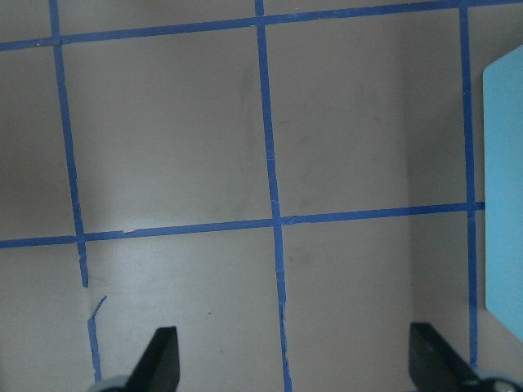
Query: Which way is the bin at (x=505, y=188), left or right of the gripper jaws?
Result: Right.
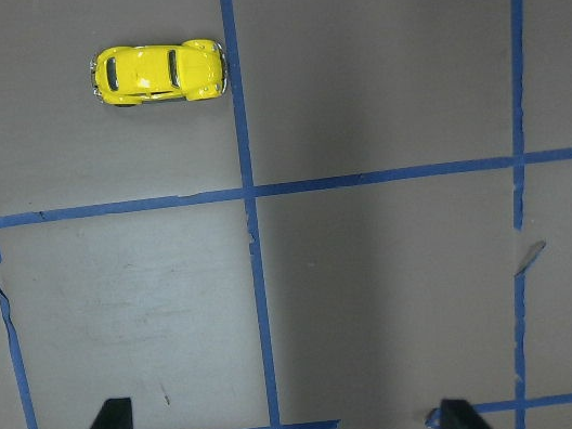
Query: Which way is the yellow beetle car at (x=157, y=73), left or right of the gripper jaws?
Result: Left.
